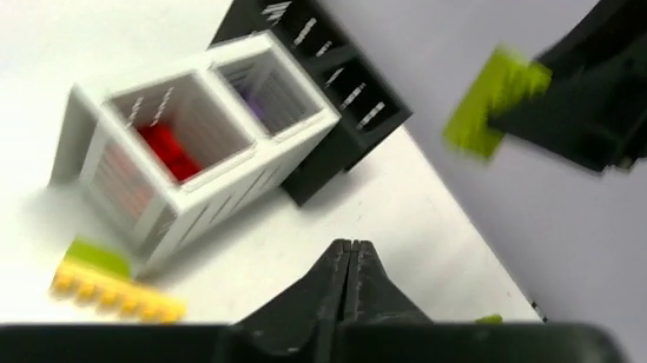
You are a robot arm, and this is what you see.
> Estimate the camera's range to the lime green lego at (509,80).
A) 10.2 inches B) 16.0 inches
A
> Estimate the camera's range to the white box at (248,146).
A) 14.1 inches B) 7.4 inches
A
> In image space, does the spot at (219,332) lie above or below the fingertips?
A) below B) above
A
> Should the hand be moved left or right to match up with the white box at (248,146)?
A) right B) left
B
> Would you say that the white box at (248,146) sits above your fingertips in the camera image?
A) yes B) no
A
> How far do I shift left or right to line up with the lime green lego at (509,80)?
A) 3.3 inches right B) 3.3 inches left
A
